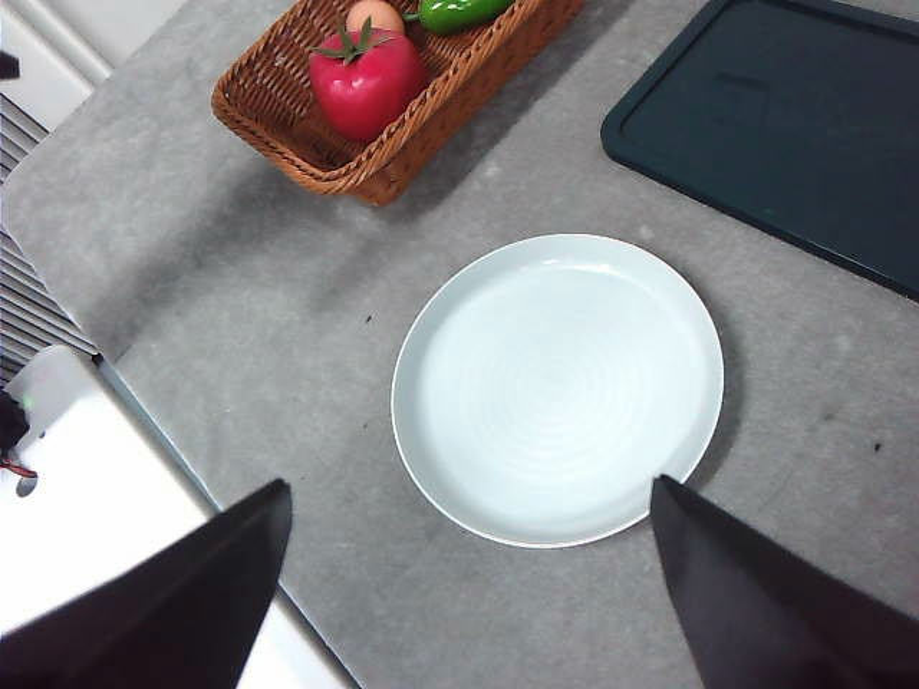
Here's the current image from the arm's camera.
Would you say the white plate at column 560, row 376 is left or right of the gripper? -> Right
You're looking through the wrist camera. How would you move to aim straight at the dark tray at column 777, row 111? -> Right: 18.7 cm, then up: 6.0 cm
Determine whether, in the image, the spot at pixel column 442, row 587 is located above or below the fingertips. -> Below
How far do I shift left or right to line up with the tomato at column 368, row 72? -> Left: 6.9 cm
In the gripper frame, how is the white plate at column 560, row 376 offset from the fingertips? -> Right: 5.1 cm, then down: 8.0 cm, then forward: 23.4 cm
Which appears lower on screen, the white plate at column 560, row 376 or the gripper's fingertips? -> The gripper's fingertips
